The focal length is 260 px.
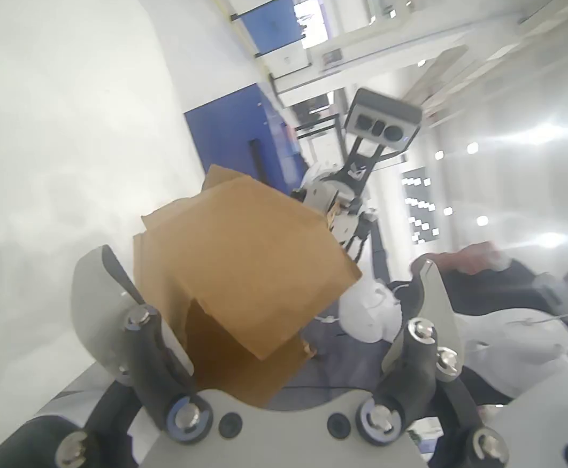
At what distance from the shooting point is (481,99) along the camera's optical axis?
5322 millimetres

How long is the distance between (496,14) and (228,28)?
4.689m

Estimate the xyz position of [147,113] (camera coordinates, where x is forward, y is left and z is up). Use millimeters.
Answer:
(492, 260, 229)

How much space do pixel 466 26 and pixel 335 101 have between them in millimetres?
2929

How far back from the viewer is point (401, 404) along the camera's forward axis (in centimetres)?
6.0

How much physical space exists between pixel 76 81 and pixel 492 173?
697.0 cm

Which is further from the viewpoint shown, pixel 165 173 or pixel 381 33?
pixel 381 33

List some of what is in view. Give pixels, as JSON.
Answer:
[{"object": "carton", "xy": [245, 266]}]

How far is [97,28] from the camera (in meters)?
0.408

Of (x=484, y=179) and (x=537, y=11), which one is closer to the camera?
(x=537, y=11)

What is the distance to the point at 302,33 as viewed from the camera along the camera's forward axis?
184.64 inches

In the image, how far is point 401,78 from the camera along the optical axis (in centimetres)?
635.8

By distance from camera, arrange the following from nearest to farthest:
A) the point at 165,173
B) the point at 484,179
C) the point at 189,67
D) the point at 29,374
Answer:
1. the point at 29,374
2. the point at 165,173
3. the point at 189,67
4. the point at 484,179

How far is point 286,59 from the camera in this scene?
17.901 feet

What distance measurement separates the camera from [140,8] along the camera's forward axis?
0.551 m

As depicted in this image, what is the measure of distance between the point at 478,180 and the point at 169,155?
706.2cm

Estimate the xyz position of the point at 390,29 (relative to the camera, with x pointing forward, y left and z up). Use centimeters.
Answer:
(513.8, -215.4, 415.3)

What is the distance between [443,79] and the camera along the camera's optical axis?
5.963m
